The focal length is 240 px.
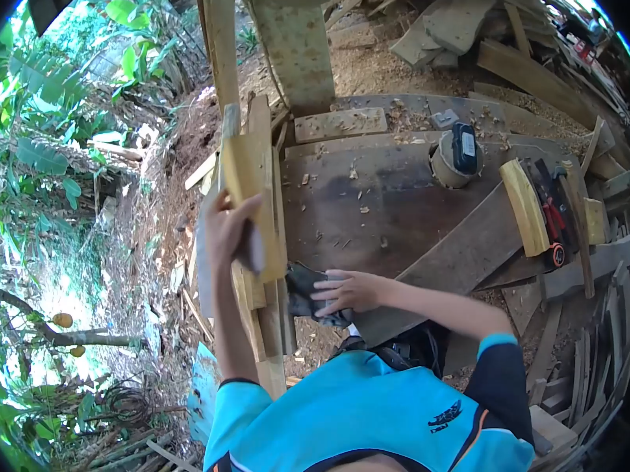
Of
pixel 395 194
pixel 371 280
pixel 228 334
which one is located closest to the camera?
pixel 228 334

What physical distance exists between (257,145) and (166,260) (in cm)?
306.2

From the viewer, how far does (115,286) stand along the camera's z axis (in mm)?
5215

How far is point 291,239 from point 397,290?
0.808 feet

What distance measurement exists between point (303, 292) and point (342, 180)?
0.251 metres

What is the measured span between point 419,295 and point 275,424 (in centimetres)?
28.9

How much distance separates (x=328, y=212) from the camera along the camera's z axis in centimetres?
51.4

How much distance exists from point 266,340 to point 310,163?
1.298 feet

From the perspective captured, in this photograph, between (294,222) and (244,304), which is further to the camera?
(294,222)

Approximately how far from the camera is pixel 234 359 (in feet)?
1.039

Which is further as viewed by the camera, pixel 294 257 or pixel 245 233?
pixel 294 257

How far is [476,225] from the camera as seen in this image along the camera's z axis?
1.393 ft

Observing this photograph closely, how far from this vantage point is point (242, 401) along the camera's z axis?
258 millimetres

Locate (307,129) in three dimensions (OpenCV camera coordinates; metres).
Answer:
(-0.020, -0.298, 0.633)

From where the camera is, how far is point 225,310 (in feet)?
1.035

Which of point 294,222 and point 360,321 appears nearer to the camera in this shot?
point 360,321

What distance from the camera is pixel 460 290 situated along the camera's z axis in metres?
0.411

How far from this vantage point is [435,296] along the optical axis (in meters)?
0.351

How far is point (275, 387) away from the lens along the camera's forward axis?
44.1cm

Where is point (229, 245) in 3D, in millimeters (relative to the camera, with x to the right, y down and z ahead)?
(-114, 12, 309)

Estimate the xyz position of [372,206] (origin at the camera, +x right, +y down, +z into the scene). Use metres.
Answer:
(0.121, -0.062, 0.497)

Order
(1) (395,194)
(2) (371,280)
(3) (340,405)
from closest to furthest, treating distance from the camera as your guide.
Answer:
(3) (340,405) < (2) (371,280) < (1) (395,194)

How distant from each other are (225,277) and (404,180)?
1.310ft
